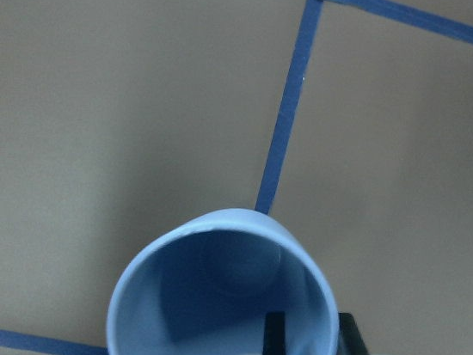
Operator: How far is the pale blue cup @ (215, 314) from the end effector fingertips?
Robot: 0.075 m
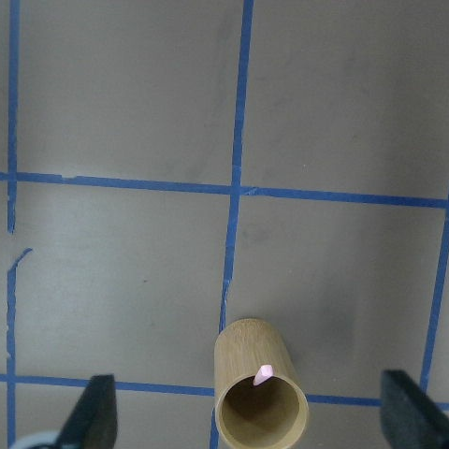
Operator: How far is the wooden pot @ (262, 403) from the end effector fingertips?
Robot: 0.317 m
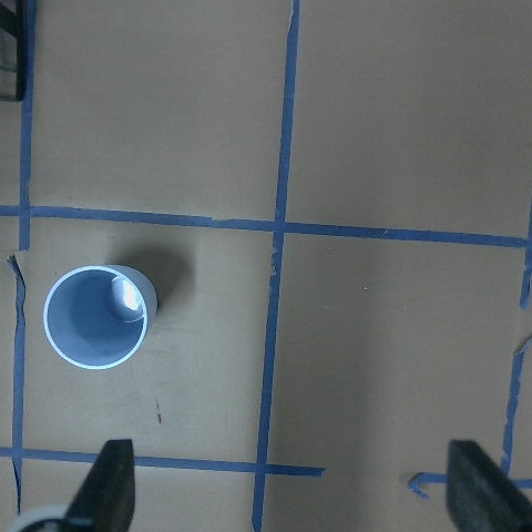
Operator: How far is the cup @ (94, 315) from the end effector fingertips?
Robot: 0.327 m
